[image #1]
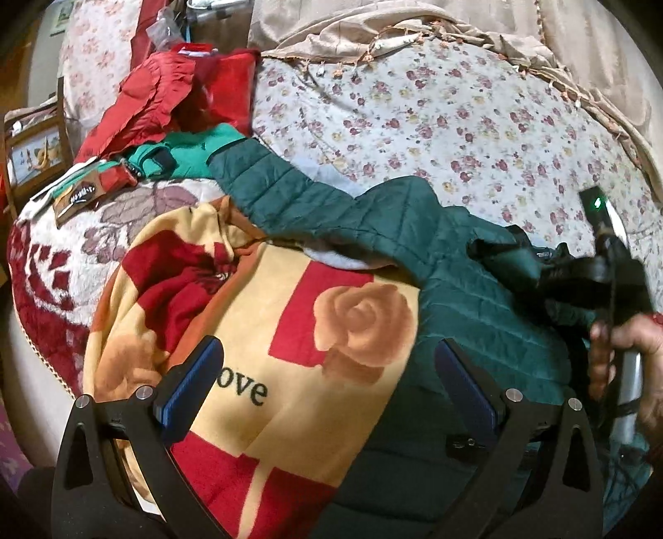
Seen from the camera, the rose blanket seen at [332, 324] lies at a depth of 23.6 cm.
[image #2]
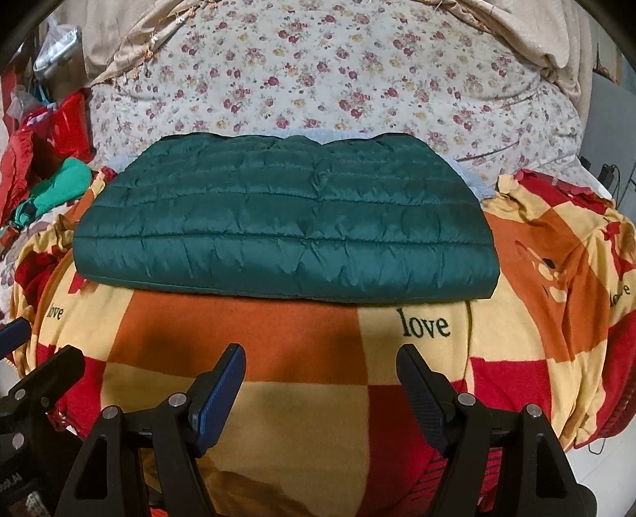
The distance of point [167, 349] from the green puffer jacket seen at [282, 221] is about 15.7 cm.
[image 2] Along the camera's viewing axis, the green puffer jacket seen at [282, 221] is 19.0 cm out.
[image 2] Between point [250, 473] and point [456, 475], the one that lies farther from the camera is point [250, 473].
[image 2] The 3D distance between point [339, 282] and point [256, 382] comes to 10.3 cm.
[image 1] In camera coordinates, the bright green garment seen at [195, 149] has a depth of 35.3 cm.
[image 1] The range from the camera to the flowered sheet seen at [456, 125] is 43.1 cm.
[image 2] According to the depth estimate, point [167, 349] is 19.3 cm from the camera.
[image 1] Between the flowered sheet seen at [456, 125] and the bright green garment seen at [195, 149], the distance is 51.5 cm.
